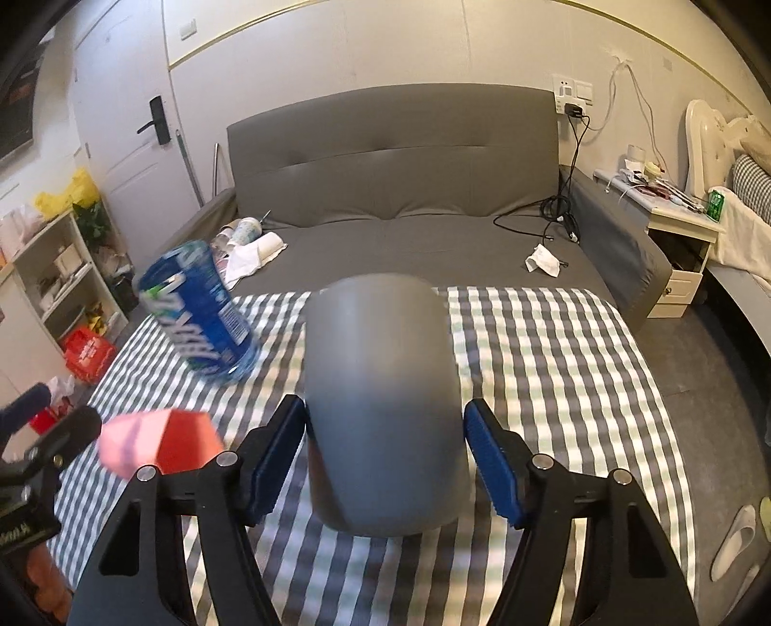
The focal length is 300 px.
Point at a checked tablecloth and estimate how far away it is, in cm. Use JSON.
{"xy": [554, 376], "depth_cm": 19.4}
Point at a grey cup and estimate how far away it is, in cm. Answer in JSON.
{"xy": [383, 400], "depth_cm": 9.4}
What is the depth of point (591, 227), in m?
0.651
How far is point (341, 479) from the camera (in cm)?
9.0
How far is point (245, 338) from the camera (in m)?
0.224
